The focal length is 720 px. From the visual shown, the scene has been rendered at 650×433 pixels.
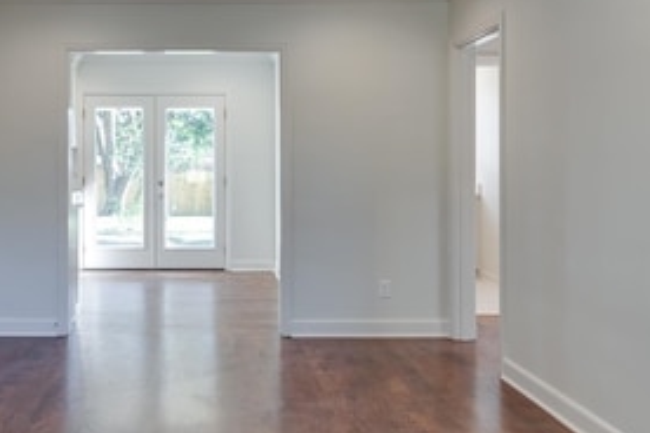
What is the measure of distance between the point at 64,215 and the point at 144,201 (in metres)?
3.09

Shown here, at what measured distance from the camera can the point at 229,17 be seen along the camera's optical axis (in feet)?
16.7

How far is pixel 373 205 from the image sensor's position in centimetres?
536

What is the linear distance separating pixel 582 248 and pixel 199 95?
5.41m

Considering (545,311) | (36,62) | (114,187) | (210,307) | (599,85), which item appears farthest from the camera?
(114,187)

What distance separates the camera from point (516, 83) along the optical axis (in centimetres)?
423

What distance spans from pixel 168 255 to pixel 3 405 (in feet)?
15.1

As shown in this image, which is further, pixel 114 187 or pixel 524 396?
pixel 114 187

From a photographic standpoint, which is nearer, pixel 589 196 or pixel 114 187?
pixel 589 196

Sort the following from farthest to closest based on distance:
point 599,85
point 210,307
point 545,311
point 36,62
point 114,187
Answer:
point 114,187, point 210,307, point 36,62, point 545,311, point 599,85

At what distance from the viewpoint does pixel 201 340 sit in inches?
203

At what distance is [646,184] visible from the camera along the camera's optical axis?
3083mm

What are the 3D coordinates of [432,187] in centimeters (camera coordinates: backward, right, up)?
(-540, 73, 23)

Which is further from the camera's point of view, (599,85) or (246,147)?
(246,147)

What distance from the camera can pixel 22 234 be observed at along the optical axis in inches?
196

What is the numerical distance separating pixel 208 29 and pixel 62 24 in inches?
41.8

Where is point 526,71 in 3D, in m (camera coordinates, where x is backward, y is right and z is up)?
(-4.11, 1.06, 0.80)

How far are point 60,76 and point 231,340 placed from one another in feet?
7.39

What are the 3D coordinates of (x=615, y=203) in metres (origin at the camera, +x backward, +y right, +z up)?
(-3.30, 1.19, 0.07)

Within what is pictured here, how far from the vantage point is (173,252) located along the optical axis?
8201 mm

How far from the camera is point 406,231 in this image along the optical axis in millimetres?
5403

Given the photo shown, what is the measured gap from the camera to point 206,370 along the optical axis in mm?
4419

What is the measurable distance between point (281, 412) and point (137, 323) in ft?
7.29
